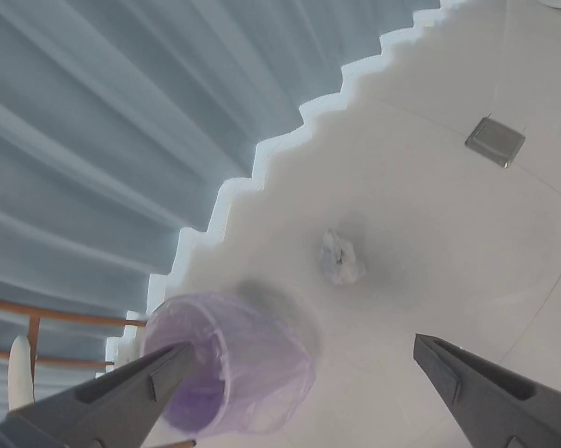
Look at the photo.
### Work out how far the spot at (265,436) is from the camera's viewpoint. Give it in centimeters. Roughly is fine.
Approximately 44 centimeters

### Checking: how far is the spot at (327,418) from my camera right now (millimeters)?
Approximately 397 millimeters

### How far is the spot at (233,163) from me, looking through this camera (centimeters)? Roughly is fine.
Approximately 68 centimeters

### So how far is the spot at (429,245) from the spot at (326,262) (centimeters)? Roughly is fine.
Approximately 22 centimeters

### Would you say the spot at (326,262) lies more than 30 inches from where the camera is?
Nope

